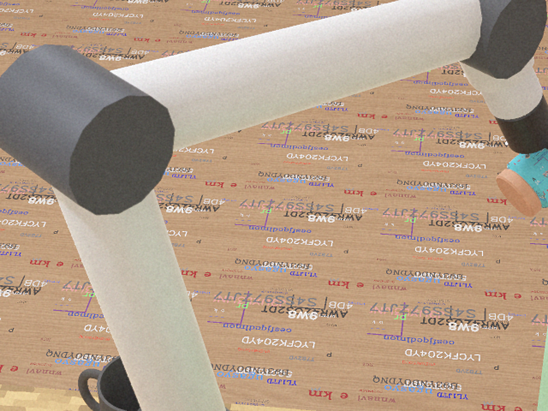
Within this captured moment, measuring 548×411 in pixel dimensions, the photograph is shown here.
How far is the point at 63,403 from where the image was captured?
1.39m

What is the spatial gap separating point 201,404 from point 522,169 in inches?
18.89

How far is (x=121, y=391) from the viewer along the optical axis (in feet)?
4.38

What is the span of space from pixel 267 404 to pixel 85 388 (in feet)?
4.16

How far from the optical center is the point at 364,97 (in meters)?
3.47

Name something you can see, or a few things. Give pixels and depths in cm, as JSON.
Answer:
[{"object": "jar", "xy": [526, 182], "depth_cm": 138.4}]

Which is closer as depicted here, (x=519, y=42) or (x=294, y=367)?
(x=519, y=42)

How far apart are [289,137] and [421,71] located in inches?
84.47

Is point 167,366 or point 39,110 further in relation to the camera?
point 167,366

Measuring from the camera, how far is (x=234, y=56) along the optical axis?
997 mm

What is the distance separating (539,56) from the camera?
360.8 cm

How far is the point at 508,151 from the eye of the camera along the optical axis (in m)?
3.25

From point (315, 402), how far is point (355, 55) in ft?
5.16

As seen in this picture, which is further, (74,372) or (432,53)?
(74,372)

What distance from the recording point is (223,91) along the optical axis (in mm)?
973

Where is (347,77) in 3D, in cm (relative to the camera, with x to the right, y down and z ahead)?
(6.1, -10.7, 108.1)

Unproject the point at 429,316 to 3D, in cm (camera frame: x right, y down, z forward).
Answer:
(33.1, 23.6, 276.1)

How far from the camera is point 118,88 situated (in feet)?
2.88
